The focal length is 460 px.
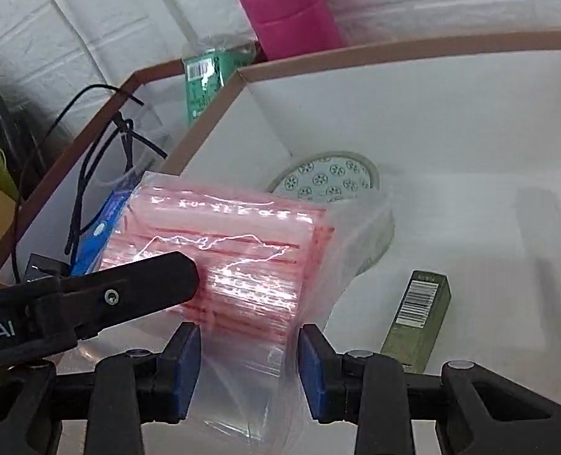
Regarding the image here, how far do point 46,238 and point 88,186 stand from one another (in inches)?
2.97

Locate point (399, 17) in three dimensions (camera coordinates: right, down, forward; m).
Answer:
(0.101, -0.174, 0.351)

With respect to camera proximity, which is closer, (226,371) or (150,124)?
(226,371)

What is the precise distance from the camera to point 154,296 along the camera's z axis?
0.137 meters

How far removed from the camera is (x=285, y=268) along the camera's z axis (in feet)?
0.483

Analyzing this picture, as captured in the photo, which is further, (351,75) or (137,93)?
(137,93)

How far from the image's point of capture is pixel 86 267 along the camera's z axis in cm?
34.7

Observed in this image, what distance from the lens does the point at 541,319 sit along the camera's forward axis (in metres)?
0.238

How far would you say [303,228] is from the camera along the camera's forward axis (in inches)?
6.13

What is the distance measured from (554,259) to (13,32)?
2.248 feet

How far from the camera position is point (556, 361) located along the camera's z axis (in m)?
0.218

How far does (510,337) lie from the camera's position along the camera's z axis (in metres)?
0.241

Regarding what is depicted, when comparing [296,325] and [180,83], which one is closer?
[296,325]

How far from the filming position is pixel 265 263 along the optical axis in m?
0.150

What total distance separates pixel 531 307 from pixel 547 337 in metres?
0.023

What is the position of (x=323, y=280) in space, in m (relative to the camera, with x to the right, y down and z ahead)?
(0.014, 0.017, 0.152)

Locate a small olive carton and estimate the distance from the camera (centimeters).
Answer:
(415, 317), 25.3 centimeters

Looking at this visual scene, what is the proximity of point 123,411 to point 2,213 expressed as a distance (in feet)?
1.974
